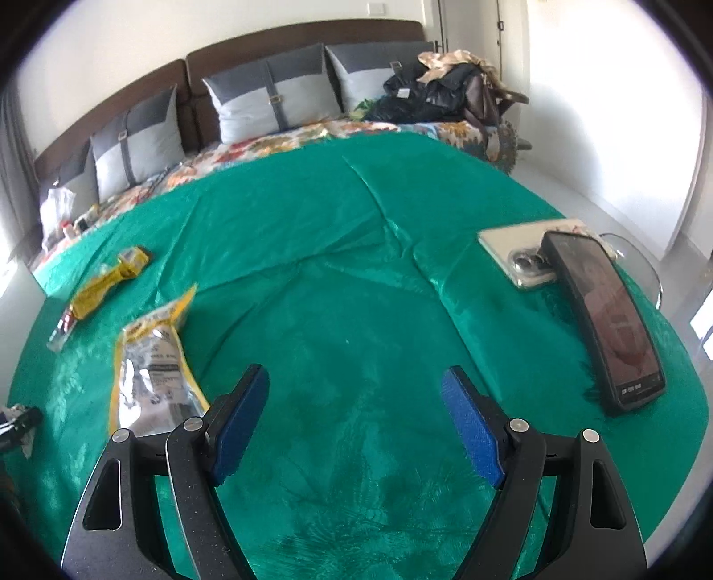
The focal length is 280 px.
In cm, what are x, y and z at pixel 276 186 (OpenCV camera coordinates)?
(-10.8, -15.5, 35.7)

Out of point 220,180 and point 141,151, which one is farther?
point 141,151

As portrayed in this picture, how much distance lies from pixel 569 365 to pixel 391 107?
1.11m

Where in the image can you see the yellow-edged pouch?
[152,366]

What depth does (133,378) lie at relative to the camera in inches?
5.27

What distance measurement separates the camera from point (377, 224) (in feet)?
0.84

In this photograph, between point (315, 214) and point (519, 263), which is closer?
point (519, 263)

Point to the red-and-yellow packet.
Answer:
(107, 281)

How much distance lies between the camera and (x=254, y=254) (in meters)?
0.25

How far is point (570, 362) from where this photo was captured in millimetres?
135

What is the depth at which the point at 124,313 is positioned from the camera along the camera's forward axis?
0.21 meters

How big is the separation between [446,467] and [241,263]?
22.7 cm

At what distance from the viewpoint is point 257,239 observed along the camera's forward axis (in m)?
0.26

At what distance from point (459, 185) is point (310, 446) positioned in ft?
1.05

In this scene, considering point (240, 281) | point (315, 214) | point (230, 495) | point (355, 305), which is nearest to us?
point (230, 495)

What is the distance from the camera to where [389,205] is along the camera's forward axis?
0.926 feet

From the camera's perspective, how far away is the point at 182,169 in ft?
2.81

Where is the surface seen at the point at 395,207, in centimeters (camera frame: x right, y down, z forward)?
(4.5, -9.3, 27.8)

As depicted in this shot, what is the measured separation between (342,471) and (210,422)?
0.08 meters
